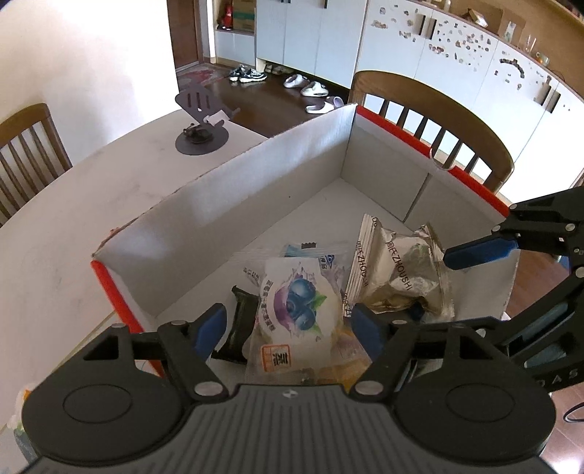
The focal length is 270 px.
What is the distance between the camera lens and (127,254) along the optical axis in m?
0.159

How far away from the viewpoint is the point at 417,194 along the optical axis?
26.5 cm

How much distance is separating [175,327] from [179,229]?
0.110m

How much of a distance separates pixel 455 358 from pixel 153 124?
1.665 ft

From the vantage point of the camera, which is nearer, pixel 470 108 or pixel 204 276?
pixel 204 276

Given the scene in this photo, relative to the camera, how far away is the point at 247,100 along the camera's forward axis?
192.3 cm

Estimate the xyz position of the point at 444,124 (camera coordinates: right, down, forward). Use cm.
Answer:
(36.9, -28.2, 53.4)

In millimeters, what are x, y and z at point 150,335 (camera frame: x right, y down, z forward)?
(-52, 35, 88)

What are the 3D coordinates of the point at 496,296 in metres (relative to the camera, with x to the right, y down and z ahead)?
(0.155, 0.040, 0.159)

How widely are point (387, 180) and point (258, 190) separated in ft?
0.484

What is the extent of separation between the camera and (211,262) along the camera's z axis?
24.6cm

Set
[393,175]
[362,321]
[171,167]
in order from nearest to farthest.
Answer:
[362,321], [393,175], [171,167]

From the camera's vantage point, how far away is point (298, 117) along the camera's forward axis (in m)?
1.803

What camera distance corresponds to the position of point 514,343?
0.086 m

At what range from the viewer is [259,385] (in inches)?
2.40

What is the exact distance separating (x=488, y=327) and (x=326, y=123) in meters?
0.216

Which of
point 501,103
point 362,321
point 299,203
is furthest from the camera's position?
point 501,103

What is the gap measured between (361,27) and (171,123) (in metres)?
1.652

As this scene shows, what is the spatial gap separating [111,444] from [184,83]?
107.79 inches

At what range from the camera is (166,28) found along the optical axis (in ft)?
2.473

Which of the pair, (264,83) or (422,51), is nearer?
(422,51)

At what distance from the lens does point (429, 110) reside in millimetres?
539
